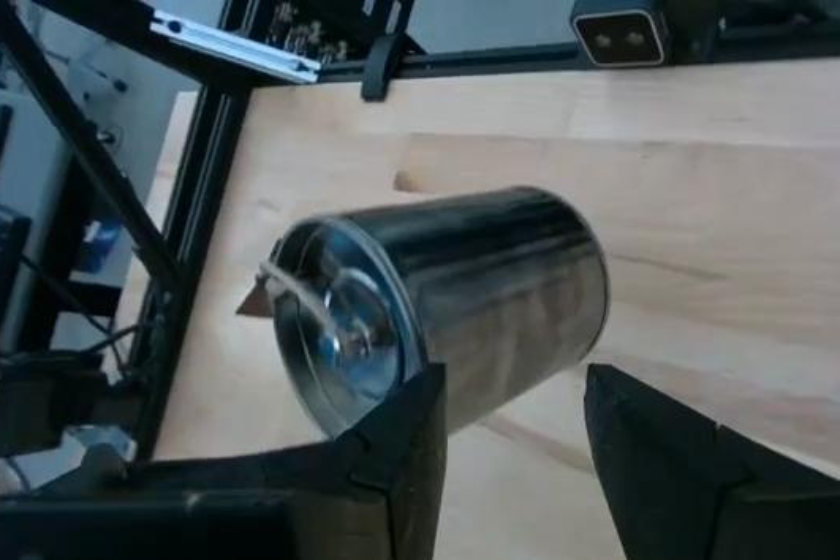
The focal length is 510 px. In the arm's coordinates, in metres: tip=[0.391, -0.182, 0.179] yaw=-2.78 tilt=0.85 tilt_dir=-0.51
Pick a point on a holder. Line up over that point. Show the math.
Holder: at (446, 318)
Spot straight below the gripper: (704, 408)
Error right in the picture ≈ -0.023 m
Error up in the picture ≈ 0.017 m
Picture right, in the arm's axes = (cos(yaw), sin(yaw)) = (cos(-2.78), sin(-2.78)) = (-0.935, -0.354)
Picture up, in the arm's axes = (-sin(yaw), cos(yaw)) = (0.354, -0.935)
Move = error right × picture right + error up × picture up = -0.023 × (-0.935, -0.354) + 0.017 × (0.354, -0.935) = (0.028, -0.008) m
New position = tip + move = (0.391, -0.182) + (0.028, -0.008) = (0.419, -0.190) m
Distance to move = √(0.028² + (-0.008)²) = 0.029 m
Lined up before moving (within 0.02 m)? 0.029 ≥ 0.02, so no
